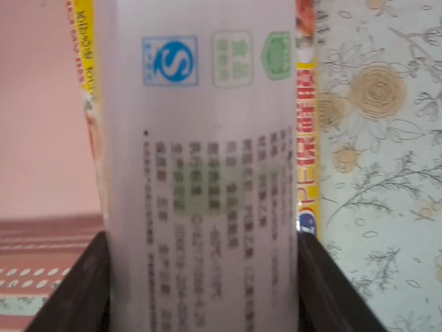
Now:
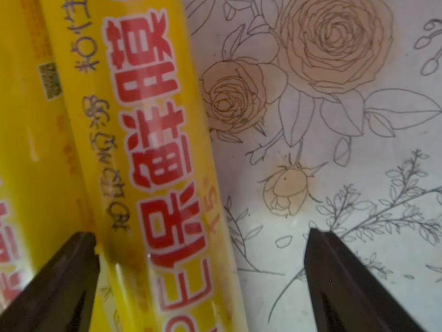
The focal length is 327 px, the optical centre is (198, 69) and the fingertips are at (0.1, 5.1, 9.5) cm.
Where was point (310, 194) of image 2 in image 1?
[357, 163]
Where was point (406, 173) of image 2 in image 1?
[404, 161]
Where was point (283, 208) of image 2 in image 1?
[342, 168]
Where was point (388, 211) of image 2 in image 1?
[394, 178]
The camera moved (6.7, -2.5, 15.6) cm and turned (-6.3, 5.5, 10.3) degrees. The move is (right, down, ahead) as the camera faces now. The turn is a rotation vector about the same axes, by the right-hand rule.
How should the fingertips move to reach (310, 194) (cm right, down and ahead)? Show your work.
In image 1: (357, 163)
Lens distortion: small
With the camera's turn undone = (357, 163) rotated by (6.3, -5.5, -10.3) degrees = (327, 97)
Disparity in y = 97 - 194 = -97 px
Pixels from centre = 97 - 69 = 28 px
Depth = (focal length * move down - pixels from centre * move ahead) / disparity = (327 * (-2.5) - 28 * 15.6) / (-97) = (-817.5 - 436.8) / (-97) = -1254.3 / (-97) = 12.9 cm
Right of the camera: about 4.5 cm
Down from the camera: about 4.6 cm
Offset = (right, down, depth) - fingertips = (4.5, 4.6, 12.9) - (0.1, 5.1, 9.5) = (4.4, -0.5, 3.4) cm
If I closed now, would that point be between the fingertips? no
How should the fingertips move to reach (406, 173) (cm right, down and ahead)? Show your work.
In image 1: (404, 161)
Lens distortion: small
With the camera's turn undone = (404, 161) rotated by (6.3, -5.5, -10.3) degrees = (368, 87)
Disparity in y = 87 - 173 = -86 px
Pixels from centre = 87 - 69 = 18 px
Depth = (focal length * move down - pixels from centre * move ahead) / disparity = (327 * (-2.5) - 18 * 15.6) / (-86) = (-817.5 - 280.8) / (-86) = -1098.3 / (-86) = 12.8 cm
Right of the camera: about 8.1 cm
Down from the camera: about 3.8 cm
Offset = (right, down, depth) - fingertips = (8.1, 3.8, 12.8) - (0.1, 5.1, 9.5) = (8.0, -1.3, 3.3) cm
If I closed now, would that point be between the fingertips? no
